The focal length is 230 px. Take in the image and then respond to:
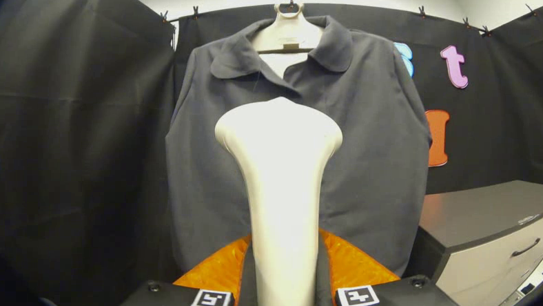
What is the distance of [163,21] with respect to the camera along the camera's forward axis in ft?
3.248

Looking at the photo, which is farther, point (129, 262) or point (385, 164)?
point (129, 262)

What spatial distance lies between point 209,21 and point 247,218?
131.2cm

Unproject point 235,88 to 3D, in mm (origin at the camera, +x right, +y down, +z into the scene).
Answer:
(-62, -121, 359)

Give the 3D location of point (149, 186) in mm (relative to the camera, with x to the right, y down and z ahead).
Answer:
(-544, 175, 898)

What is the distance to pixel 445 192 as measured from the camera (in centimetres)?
93.4

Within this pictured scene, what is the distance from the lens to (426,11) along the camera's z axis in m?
0.932

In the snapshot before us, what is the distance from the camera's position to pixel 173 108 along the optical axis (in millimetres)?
1114

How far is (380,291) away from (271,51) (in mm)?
425

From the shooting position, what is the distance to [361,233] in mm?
309

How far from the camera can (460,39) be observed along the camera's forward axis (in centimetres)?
86.7

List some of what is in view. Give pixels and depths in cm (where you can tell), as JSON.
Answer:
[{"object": "cabinet", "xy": [487, 242]}, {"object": "shirt", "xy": [371, 159], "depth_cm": 32.4}, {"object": "garment steamer", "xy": [281, 187], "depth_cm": 12.4}]

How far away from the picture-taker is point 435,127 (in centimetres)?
92.9

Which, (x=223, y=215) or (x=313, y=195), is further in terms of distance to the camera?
(x=223, y=215)

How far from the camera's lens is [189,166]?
0.342m

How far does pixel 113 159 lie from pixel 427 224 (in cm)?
93.9

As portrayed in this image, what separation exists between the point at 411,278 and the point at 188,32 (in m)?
1.479

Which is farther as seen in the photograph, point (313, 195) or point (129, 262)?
point (129, 262)
